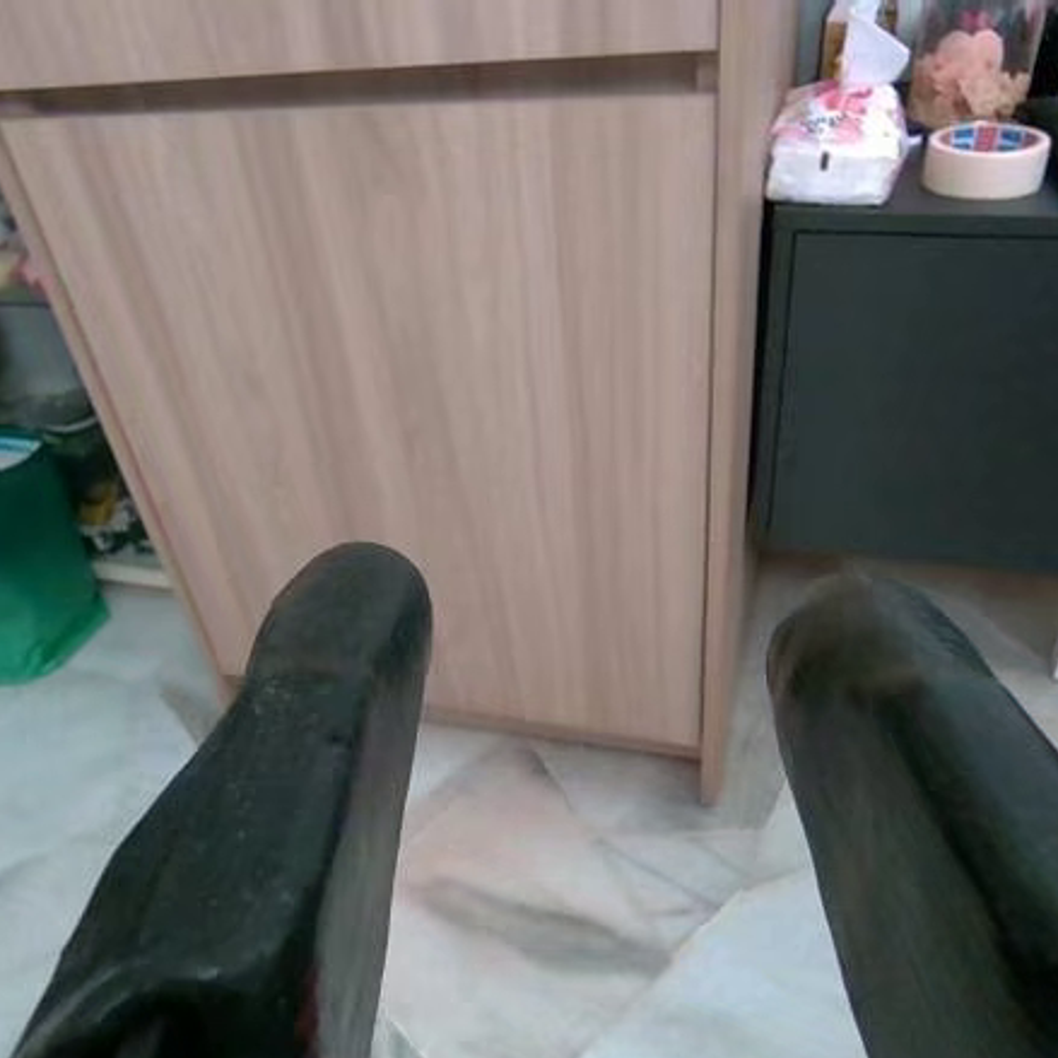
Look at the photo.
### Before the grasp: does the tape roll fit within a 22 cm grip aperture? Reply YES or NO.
YES.

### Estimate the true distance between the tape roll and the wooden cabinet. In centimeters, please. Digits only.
46.9

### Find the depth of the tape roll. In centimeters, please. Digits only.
73.1

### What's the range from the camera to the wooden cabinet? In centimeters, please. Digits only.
74.3

